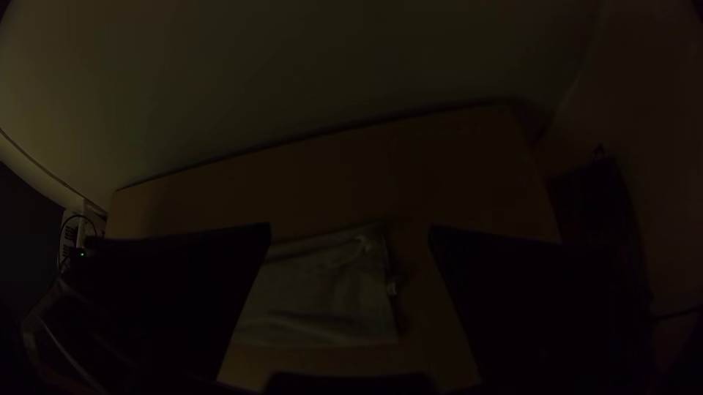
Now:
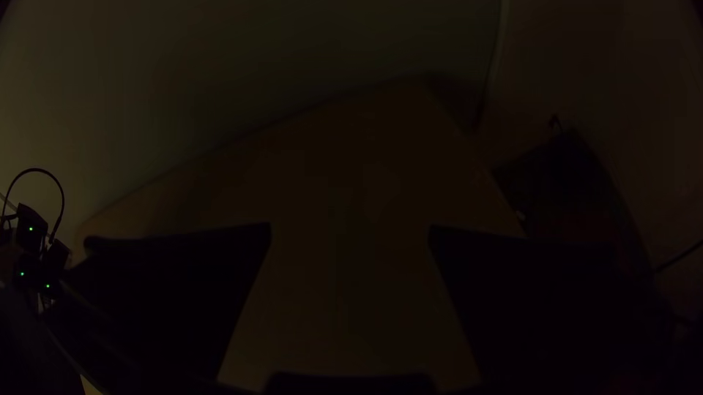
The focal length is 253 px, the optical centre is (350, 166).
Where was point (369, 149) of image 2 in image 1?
[462, 174]
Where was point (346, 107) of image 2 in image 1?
[440, 121]
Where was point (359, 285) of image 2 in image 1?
[439, 302]
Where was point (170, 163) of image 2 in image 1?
[237, 143]
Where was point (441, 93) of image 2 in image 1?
[517, 113]
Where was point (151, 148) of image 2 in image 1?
[219, 128]
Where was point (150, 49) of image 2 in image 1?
[236, 28]
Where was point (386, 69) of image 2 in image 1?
[480, 87]
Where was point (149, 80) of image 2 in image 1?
[229, 61]
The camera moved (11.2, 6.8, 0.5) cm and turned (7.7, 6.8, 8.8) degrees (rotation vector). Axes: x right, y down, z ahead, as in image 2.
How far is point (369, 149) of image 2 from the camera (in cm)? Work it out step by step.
Same point in image 1: (462, 174)
Lens distortion: too large to triangulate
Depth by eye ≈ 40.1 cm
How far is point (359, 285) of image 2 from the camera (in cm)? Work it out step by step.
Same point in image 1: (439, 302)
Lens distortion: too large to triangulate
Depth by eye ≈ 29.1 cm
